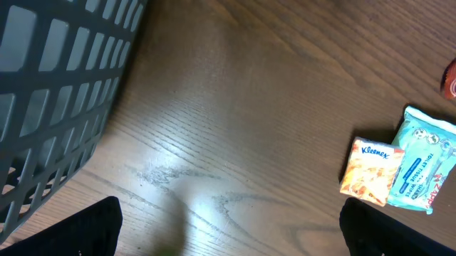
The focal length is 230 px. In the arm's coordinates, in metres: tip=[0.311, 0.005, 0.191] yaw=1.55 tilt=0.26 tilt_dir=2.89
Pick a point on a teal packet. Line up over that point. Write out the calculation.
Teal packet: at (425, 138)
Spot straight below the gripper: (218, 123)
Error right in the picture ≈ 0.253 m
Error up in the picture ≈ -0.013 m
Picture right, in the arm's axes = (cos(yaw), sin(yaw)) = (cos(1.55), sin(1.55)) = (0.021, 1.000)
Picture up, in the arm's axes = (-sin(yaw), cos(yaw)) = (-1.000, 0.021)
Move = error right * picture right + error up * picture up = 0.253 * (0.021, 1.000) + (-0.013) * (-1.000, 0.021) = (0.018, 0.253) m
Goal = tip + move = (0.311, 0.005) + (0.018, 0.253) = (0.329, 0.258) m
Length of the move = sqrt(0.018^2 + 0.253^2) = 0.254 m
Lined up before moving (within 0.02 m)? 0.254 >= 0.02, so no
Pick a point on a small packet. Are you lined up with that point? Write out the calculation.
Small packet: at (375, 156)
Spot straight below the gripper: (218, 123)
Error right in the picture ≈ 0.192 m
Error up in the picture ≈ -0.035 m
Picture right, in the arm's axes = (cos(yaw), sin(yaw)) = (cos(1.55), sin(1.55)) = (0.021, 1.000)
Picture up, in the arm's axes = (-sin(yaw), cos(yaw)) = (-1.000, 0.021)
Move = error right * picture right + error up * picture up = 0.192 * (0.021, 1.000) + (-0.035) * (-1.000, 0.021) = (0.039, 0.191) m
Goal = tip + move = (0.311, 0.005) + (0.039, 0.191) = (0.350, 0.196) m
Length of the move = sqrt(0.039^2 + 0.191^2) = 0.195 m
Lined up (within 0.02 m)? 0.195 >= 0.02, so no
